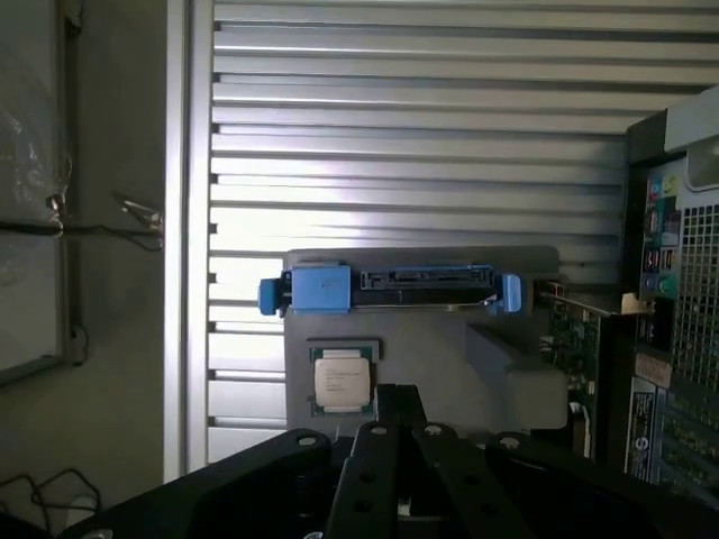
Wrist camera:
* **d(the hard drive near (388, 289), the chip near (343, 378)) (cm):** 15.8
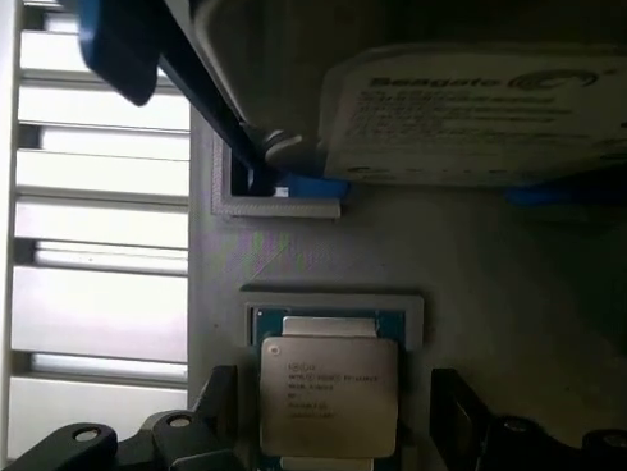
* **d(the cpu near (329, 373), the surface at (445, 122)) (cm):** 10.2
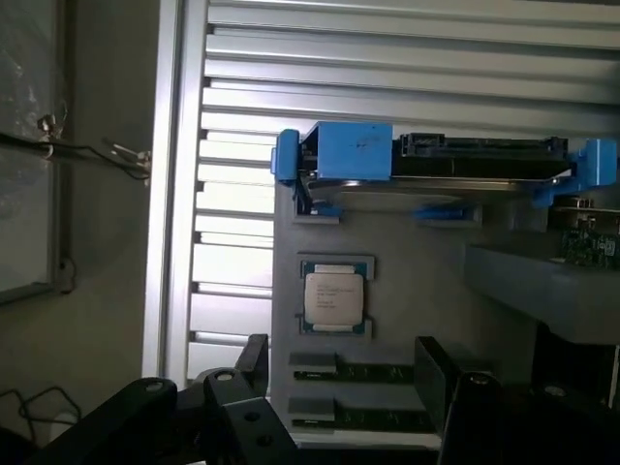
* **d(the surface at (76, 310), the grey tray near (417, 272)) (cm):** 119.5
